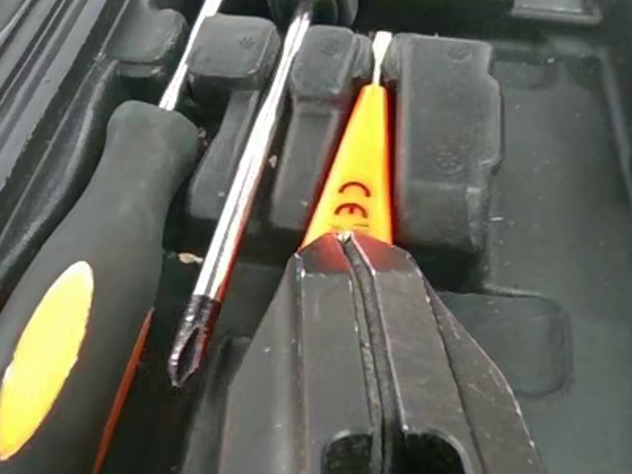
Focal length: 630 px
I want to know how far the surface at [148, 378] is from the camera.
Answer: ~4.1 inches.
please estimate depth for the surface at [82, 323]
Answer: ~3.7 inches.
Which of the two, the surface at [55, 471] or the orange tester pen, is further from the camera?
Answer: The orange tester pen.
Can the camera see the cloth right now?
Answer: No.
